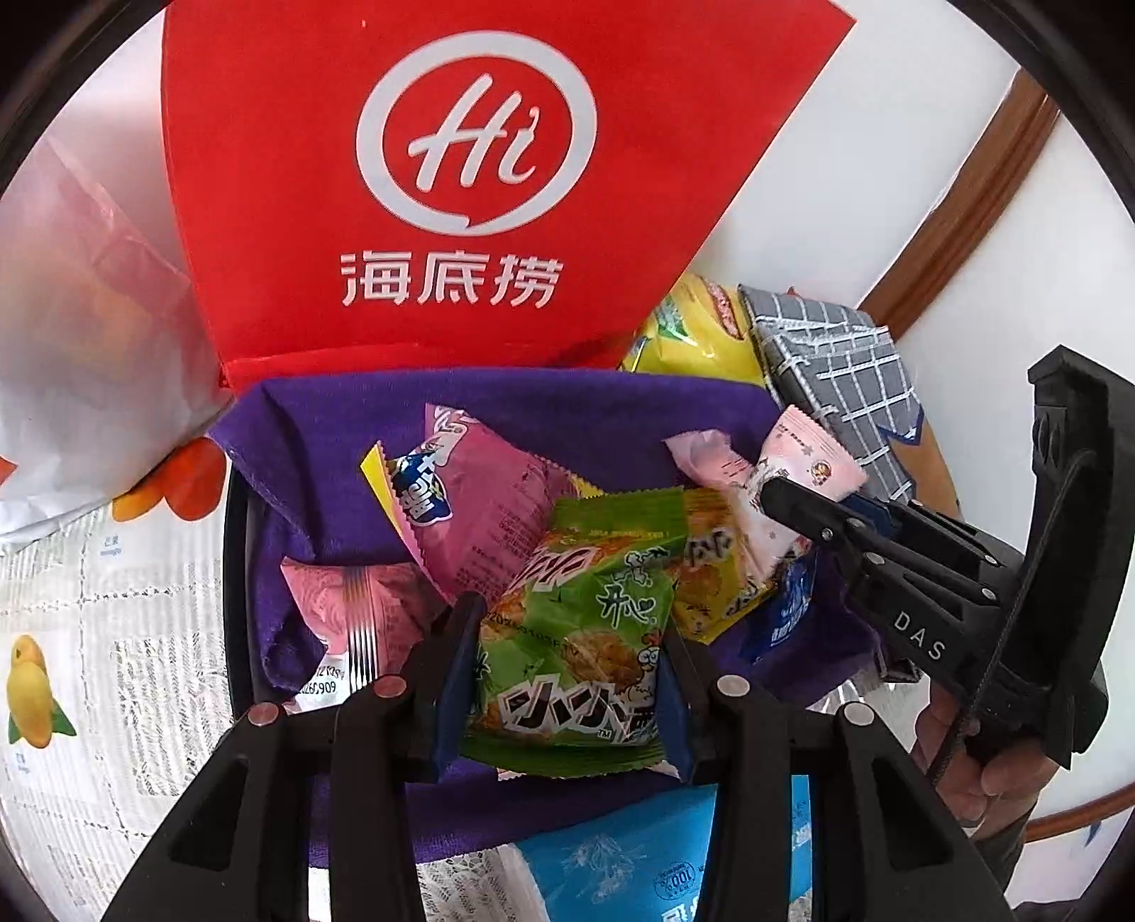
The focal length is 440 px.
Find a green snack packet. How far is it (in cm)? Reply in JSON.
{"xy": [569, 642], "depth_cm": 9.6}
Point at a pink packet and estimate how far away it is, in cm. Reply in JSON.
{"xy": [467, 501], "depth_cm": 14.2}
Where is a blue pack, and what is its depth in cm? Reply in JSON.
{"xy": [636, 862], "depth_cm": 10.4}
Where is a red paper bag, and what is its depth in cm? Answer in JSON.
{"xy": [474, 181], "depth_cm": 12.5}
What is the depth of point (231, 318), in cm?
13.6
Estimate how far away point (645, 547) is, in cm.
10.5
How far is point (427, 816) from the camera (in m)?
0.127
